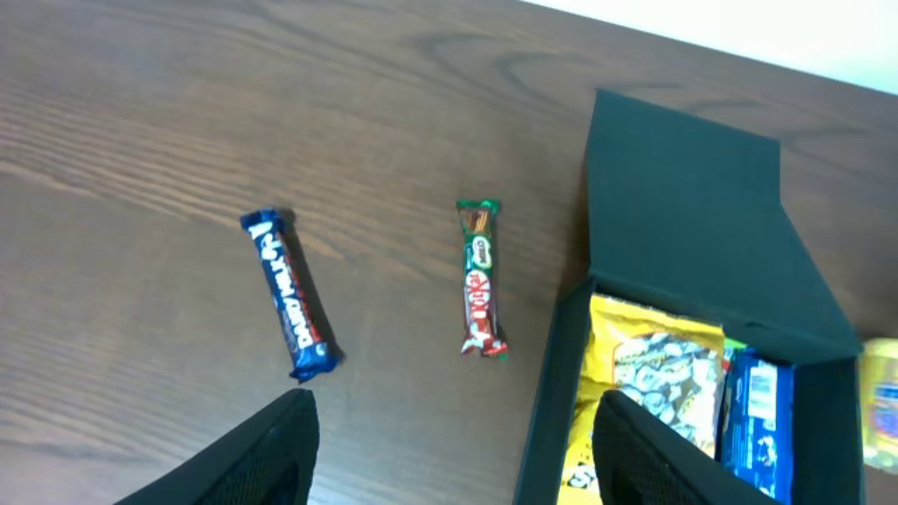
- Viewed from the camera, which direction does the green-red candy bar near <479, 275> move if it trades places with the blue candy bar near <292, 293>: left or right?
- left
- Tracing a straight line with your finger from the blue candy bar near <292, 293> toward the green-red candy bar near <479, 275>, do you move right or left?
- right
